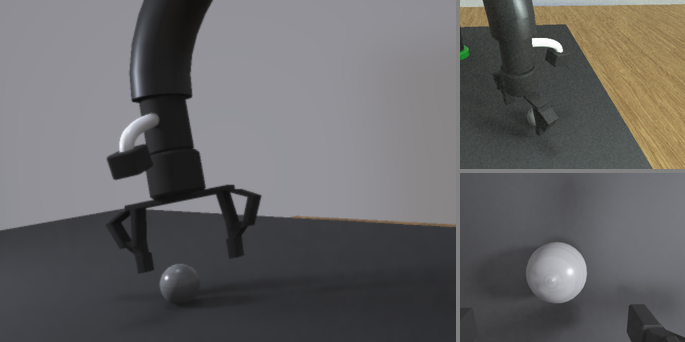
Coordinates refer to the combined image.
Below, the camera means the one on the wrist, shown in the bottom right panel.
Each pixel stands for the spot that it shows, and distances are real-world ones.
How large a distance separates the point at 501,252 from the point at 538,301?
49 millimetres

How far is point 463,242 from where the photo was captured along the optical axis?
14.1cm

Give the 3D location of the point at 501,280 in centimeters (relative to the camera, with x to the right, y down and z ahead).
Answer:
(-5.8, 1.9, 14.4)

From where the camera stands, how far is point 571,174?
125 mm

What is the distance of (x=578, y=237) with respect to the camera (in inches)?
5.22

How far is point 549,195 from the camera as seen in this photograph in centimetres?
12.9

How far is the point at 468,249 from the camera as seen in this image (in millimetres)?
142

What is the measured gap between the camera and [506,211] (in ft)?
0.437

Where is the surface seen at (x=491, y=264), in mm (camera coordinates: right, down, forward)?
(-66, 6, 142)

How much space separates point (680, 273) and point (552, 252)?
0.095m

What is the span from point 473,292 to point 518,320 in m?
0.045

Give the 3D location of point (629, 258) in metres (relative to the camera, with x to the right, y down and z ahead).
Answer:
(0.042, 0.000, 0.133)

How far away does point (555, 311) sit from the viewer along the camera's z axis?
0.477 ft

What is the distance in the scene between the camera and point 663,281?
134 mm

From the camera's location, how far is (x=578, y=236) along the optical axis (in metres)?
0.133
